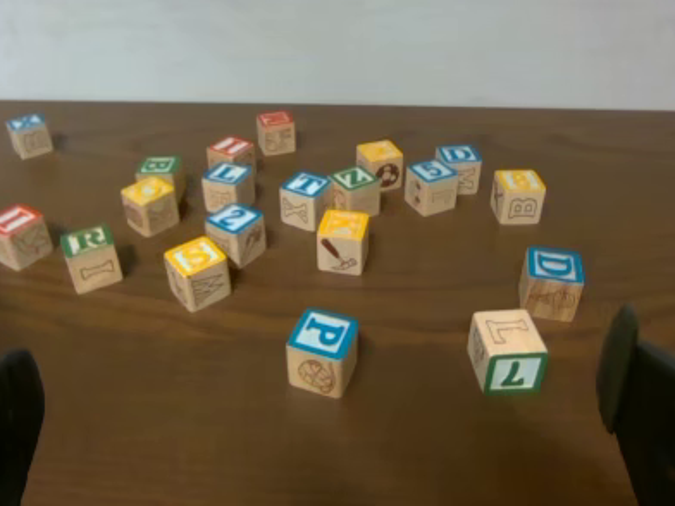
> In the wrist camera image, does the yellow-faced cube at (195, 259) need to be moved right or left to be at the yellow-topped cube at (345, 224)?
Right.
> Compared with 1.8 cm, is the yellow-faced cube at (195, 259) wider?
Yes.
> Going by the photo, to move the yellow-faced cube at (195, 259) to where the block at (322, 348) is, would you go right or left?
Right.
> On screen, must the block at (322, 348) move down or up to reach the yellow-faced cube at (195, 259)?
Up.
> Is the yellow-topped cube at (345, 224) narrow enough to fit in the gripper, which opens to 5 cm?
Yes.
